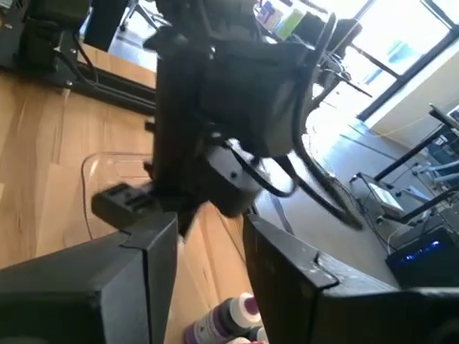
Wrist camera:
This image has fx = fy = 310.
Query: The white cap at (243, 307) relative to the end effector axis, up/down, as seen from the wrist camera? In millimetres, please.
Result: Down by 160 millimeters
Query: In the direction the gripper is pointing, how far off is the white cap at (243, 307)? In millimetres, please.
Result: ~125 millimeters
Query: left or right for the white cap at (243, 307)
Result: Right
